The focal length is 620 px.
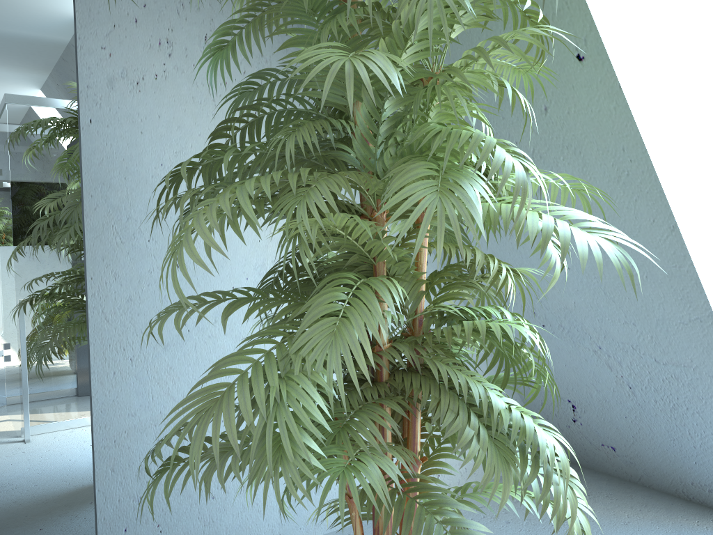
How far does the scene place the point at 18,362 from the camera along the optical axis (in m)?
1.84

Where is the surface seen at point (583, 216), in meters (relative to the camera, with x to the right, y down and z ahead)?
(0.35, -0.08, 0.95)

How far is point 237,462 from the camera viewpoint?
3.41ft

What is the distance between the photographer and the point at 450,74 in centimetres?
108

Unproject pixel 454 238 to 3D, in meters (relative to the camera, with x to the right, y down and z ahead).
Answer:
(0.24, -0.07, 1.51)

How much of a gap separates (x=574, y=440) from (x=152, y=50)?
2.49 m

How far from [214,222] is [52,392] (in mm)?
1328

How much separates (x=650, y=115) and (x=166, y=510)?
6.35 ft

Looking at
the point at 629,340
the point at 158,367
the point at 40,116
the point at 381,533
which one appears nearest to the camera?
the point at 381,533

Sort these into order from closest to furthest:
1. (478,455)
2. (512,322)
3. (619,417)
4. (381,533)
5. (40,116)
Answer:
1. (478,455)
2. (512,322)
3. (381,533)
4. (40,116)
5. (619,417)

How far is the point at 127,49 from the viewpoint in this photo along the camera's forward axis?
1987 mm

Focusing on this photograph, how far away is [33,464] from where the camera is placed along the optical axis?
1.87 metres

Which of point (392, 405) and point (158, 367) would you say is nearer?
point (392, 405)

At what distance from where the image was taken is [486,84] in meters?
1.08

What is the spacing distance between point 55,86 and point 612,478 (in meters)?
2.83

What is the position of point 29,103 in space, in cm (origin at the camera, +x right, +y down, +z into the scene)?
(-98, -49, 185)

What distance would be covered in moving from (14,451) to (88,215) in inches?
29.0

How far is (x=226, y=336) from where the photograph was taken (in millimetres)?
2189

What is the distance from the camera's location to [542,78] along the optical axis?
175 centimetres

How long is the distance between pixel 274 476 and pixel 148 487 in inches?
18.0

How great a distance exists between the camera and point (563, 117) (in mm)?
1787

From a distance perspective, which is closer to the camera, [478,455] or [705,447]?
[478,455]
